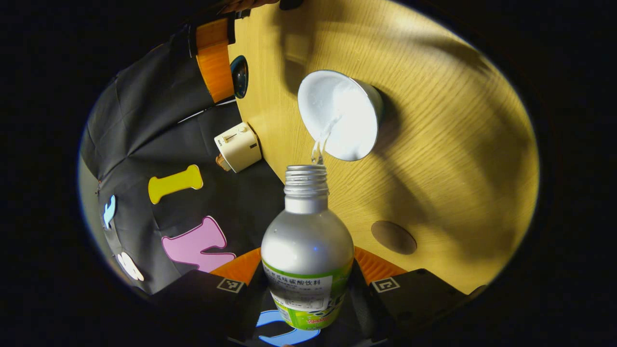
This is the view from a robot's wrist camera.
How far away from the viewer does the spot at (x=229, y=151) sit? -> Depth: 57.1 cm.
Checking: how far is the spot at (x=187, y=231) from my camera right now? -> The depth is 44.1 cm.
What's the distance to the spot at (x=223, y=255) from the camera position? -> Its depth is about 43.0 cm.
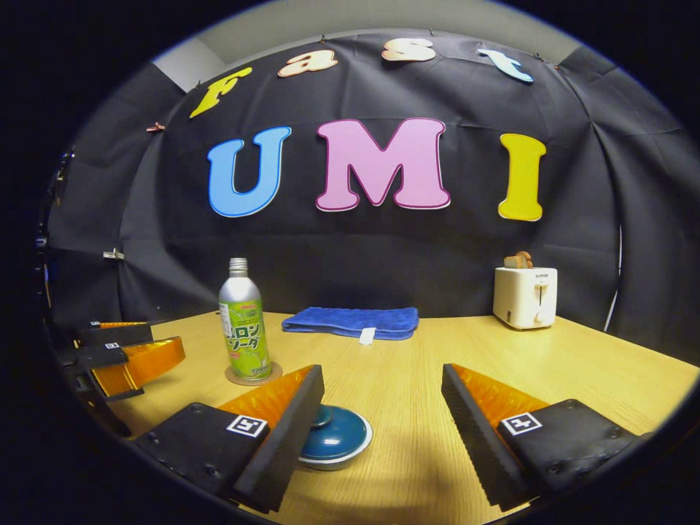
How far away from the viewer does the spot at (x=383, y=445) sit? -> Depth: 16.6 cm.
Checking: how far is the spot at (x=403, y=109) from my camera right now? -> The depth is 57.9 cm.
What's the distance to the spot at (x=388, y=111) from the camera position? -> Its depth is about 58.9 cm.
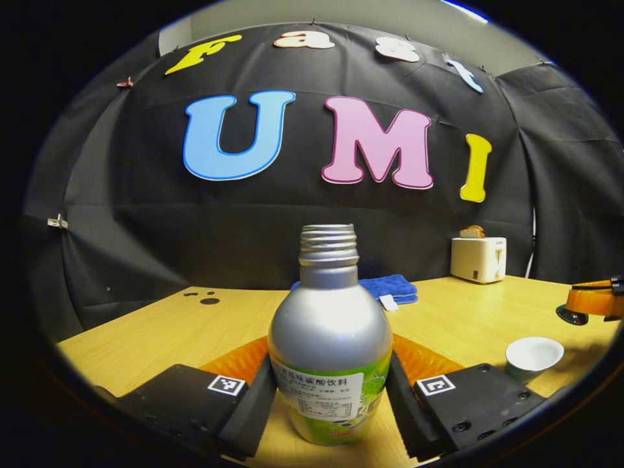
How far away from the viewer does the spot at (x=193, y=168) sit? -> Depth: 49.0 cm.
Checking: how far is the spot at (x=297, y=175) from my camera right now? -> The depth is 52.4 cm.
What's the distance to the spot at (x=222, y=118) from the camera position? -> Its depth is about 47.5 cm.
